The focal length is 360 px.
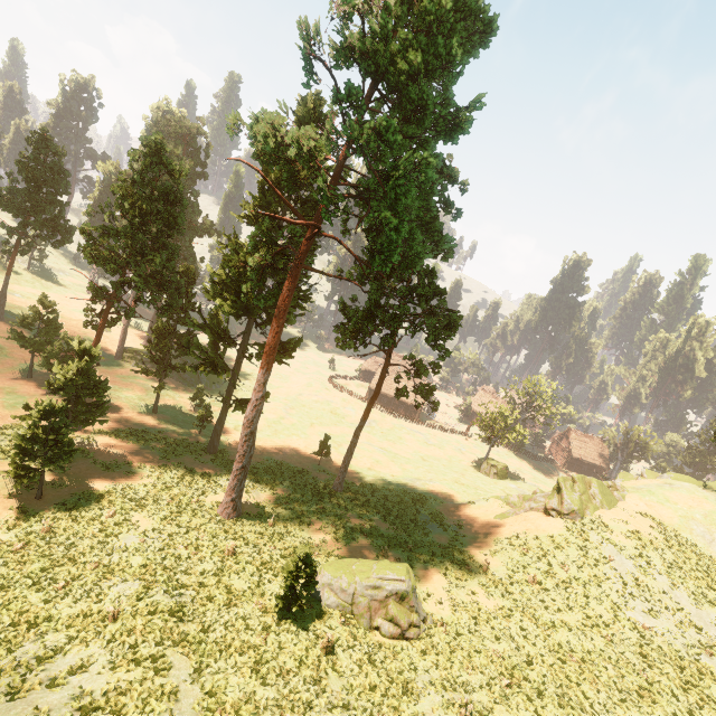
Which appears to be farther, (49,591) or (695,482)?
(695,482)

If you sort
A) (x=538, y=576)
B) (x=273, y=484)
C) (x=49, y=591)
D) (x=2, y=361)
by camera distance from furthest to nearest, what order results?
1. (x=2, y=361)
2. (x=273, y=484)
3. (x=538, y=576)
4. (x=49, y=591)

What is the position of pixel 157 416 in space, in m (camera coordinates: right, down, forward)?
(-21.53, 6.30, 38.38)

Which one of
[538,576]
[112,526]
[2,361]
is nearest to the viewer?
[112,526]

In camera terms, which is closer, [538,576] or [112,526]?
[112,526]

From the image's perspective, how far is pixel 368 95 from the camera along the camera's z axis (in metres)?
22.3

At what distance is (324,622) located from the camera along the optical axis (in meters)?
16.9

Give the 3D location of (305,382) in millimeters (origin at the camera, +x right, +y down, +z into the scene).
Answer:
(-10063, 4653, 69250)

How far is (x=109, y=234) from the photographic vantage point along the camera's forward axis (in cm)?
2627

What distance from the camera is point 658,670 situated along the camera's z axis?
57.7 feet

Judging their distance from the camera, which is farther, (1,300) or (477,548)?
(1,300)

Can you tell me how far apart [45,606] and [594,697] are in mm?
24040

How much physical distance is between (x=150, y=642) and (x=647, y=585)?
2681 cm

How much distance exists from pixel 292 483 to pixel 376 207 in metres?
24.5

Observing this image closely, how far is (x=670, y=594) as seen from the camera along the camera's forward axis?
21.3m

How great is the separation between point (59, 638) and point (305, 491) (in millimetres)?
19976

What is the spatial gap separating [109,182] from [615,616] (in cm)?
9405

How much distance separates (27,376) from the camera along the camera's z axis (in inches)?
1463

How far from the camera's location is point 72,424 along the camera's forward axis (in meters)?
21.2

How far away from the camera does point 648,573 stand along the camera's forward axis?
2256 cm

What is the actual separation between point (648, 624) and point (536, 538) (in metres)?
7.53

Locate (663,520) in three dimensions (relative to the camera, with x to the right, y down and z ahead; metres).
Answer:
(24.75, 13.16, 28.95)

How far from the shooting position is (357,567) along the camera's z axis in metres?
19.5
